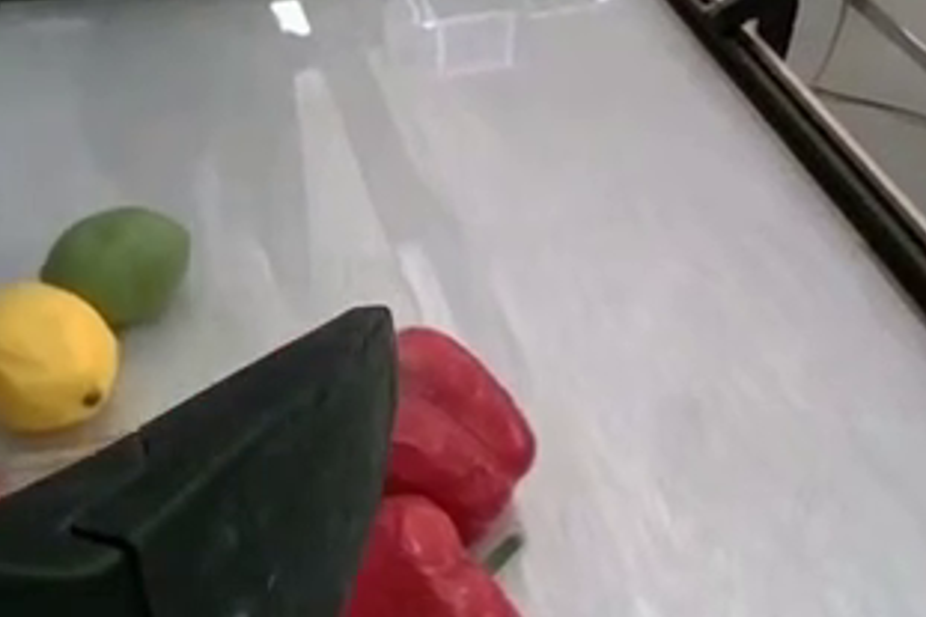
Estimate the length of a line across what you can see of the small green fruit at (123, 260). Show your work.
Physical size ≈ 5.2 cm
Opposite edges: (72, 226), (173, 293)
Size in pixels = √((173 − 72)² + (293 − 226)²) = 121 px
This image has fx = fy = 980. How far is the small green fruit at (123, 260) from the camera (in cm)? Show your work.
Distance from the camera = focal length × physical size / size in pixels = 980 × 5.2 / 121 = 42.1 cm
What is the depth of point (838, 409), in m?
0.447
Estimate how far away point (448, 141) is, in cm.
57.8
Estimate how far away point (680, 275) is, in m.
0.508
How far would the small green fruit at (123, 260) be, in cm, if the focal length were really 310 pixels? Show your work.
Distance from the camera = focal length × physical size / size in pixels = 310 × 5.2 / 121 = 13.3 cm
